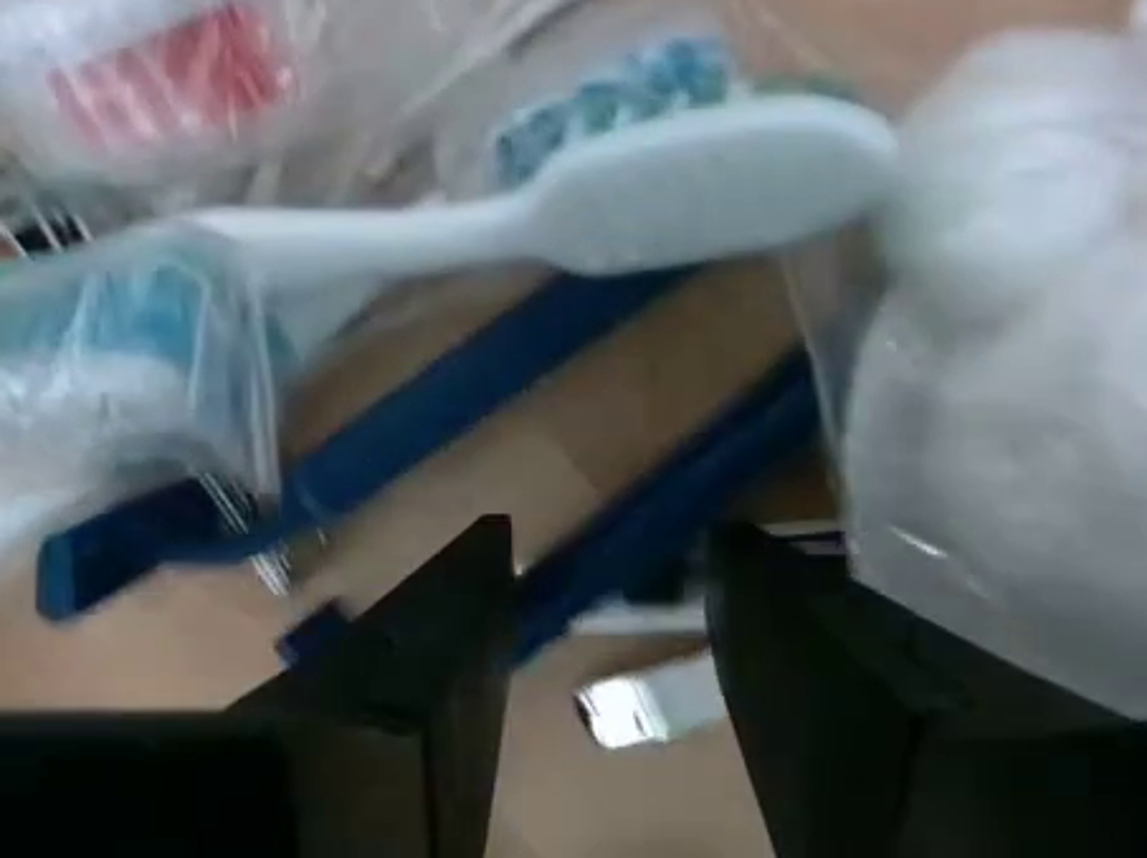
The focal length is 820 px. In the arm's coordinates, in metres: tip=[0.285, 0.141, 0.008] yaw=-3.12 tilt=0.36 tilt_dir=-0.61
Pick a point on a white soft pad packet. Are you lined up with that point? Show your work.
White soft pad packet: pixel (1082, 380)
Going straight down, the gripper lands at: (606, 541)
Error right in the picture ~ 0.048 m
Error up in the picture ~ 0.026 m
Picture right, in the arm's axes = (cos(yaw), sin(yaw)) = (cos(-3.12), sin(-3.12)) = (-1.000, -0.022)
Picture up, in the arm's axes = (-sin(yaw), cos(yaw)) = (0.022, -1.000)
Move = error right * picture right + error up * picture up = 0.048 * (-1.000, -0.022) + 0.026 * (0.022, -1.000) = (-0.047, -0.027) m
Goal = tip + move = (0.285, 0.141) + (-0.047, -0.027) = (0.238, 0.114) m
Distance to move = sqrt((-0.047)**2 + (-0.027)**2) = 0.054 m
Lined up (within 0.02 m)? 0.054 >= 0.02, so no
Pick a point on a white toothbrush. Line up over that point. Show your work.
White toothbrush: pixel (573, 201)
Going straight down, the gripper lands at: (606, 541)
Error right in the picture ~ 0.003 m
Error up in the picture ~ 0.042 m
Picture right, in the arm's axes = (cos(yaw), sin(yaw)) = (cos(-3.12), sin(-3.12)) = (-1.000, -0.022)
Picture up, in the arm's axes = (-sin(yaw), cos(yaw)) = (0.022, -1.000)
Move = error right * picture right + error up * picture up = 0.003 * (-1.000, -0.022) + 0.042 * (0.022, -1.000) = (-0.002, -0.042) m
Goal = tip + move = (0.285, 0.141) + (-0.002, -0.042) = (0.283, 0.099) m
Distance to move = sqrt((-0.002)**2 + (-0.042)**2) = 0.042 m
Lined up to begin with (within 0.02 m)? 0.042 >= 0.02, so no
